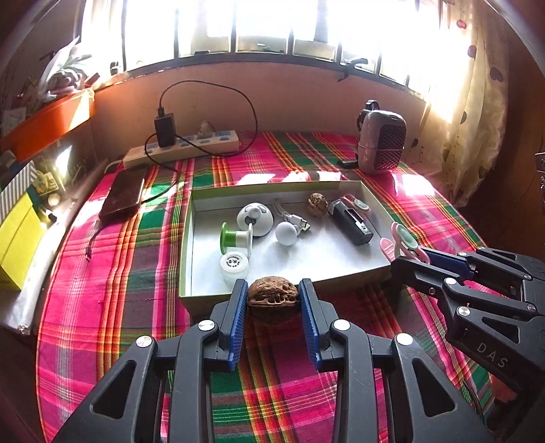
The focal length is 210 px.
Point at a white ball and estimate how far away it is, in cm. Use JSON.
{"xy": [286, 232], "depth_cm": 22.3}
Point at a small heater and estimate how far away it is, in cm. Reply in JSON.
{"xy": [383, 130], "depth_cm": 30.7}
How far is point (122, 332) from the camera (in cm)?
14.5
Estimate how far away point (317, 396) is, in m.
0.126
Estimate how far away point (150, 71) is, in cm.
32.4
